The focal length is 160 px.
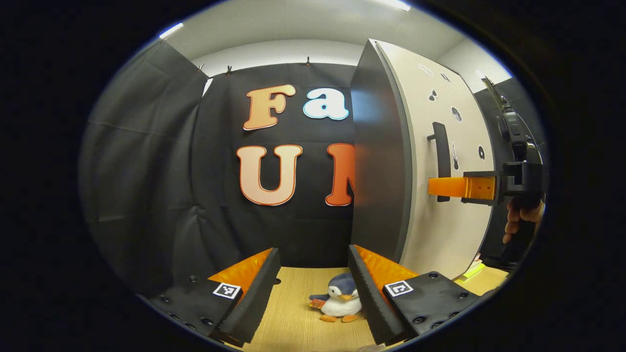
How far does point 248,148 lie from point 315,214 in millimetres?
467

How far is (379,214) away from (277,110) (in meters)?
0.705

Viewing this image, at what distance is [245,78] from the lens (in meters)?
0.753

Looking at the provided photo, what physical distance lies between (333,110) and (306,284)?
93.4 cm

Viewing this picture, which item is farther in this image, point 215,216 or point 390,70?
point 215,216

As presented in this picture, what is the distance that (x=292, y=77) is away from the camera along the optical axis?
76.3 centimetres

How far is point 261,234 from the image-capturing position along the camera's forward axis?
0.685 meters

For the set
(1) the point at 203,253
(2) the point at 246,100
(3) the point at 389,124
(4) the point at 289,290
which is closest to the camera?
(3) the point at 389,124

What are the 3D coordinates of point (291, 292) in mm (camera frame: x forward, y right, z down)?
(457, -84, 520)

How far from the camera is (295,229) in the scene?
670 millimetres

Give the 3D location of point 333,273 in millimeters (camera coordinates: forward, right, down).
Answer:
(611, 100, 525)

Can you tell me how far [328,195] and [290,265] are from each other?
17.84 inches

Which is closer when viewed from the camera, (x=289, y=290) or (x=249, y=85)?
(x=289, y=290)

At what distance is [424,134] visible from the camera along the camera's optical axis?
9.07 inches

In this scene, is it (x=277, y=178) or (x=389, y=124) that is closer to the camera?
(x=389, y=124)

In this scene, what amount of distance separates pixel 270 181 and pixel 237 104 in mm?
551

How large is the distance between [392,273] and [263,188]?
0.669m

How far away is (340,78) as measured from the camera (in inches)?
30.21

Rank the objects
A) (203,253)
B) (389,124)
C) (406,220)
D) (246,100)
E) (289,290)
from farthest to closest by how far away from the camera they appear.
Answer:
(246,100), (203,253), (289,290), (389,124), (406,220)

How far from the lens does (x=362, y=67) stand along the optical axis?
1.300 feet

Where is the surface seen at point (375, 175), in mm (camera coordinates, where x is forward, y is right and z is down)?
(379, 158, -3)

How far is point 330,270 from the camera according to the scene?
64.1 centimetres

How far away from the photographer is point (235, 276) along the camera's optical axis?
79 mm
